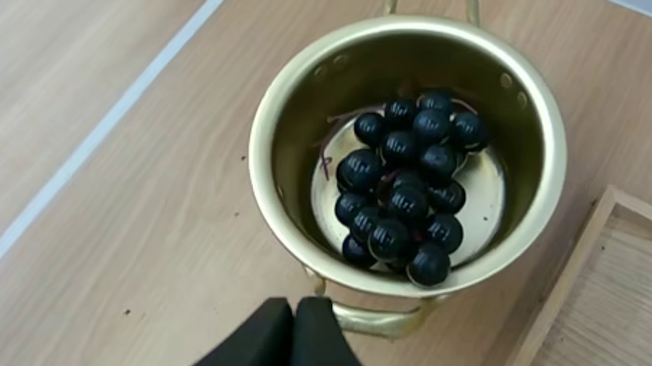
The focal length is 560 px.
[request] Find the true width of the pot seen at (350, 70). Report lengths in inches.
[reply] ~6.5 in
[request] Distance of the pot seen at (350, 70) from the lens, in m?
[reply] ~0.345 m
